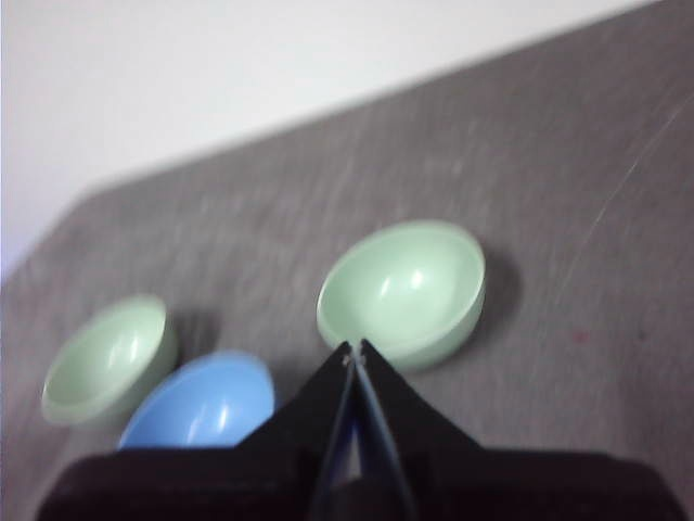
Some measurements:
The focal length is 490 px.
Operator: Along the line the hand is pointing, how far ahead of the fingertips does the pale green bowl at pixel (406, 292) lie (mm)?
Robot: 282 millimetres
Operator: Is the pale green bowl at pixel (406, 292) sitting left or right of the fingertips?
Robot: Right
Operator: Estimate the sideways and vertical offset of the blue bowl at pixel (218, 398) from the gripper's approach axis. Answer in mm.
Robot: Left by 117 millimetres, then down by 191 millimetres
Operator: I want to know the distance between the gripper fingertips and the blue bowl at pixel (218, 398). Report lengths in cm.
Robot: 32.3 centimetres
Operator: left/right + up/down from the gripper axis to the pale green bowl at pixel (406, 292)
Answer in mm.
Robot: Right by 46 millimetres, then down by 114 millimetres
